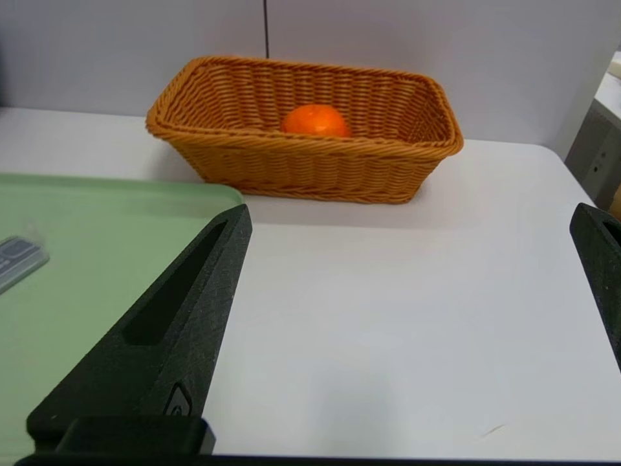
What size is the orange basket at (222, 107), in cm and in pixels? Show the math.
Physical size ~ 28.9 cm
Opposite edges: (147, 116), (462, 144)
Size in the image = sqrt((462 - 147)**2 + (144 - 116)**2) = 316 px
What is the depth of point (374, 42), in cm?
50.4
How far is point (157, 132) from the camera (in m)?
0.357
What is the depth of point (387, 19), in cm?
48.8
